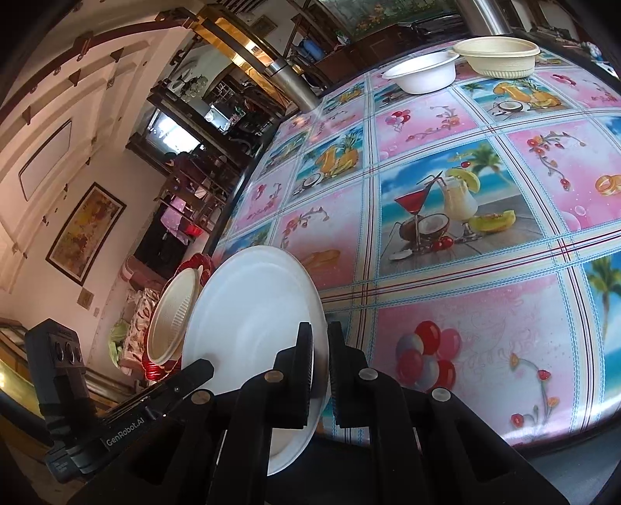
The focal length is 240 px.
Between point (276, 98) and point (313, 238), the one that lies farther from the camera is point (276, 98).
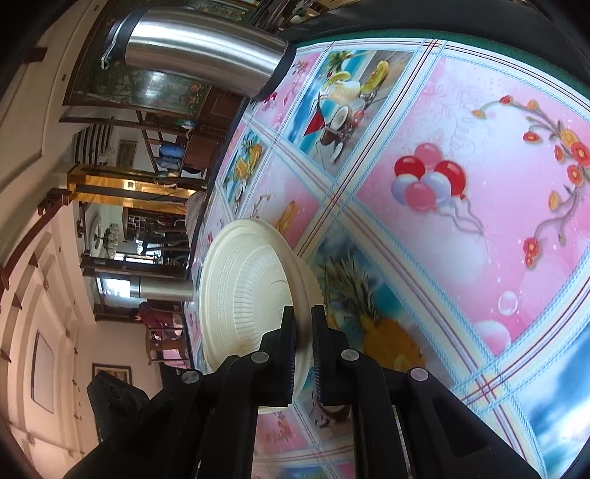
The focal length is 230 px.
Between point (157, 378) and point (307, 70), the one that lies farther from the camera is point (157, 378).
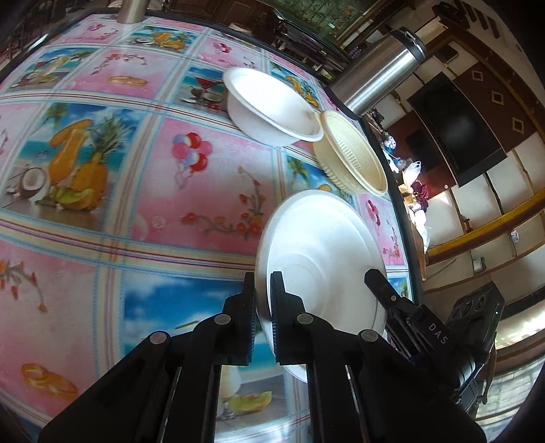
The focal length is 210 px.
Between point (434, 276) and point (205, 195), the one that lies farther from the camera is point (434, 276).
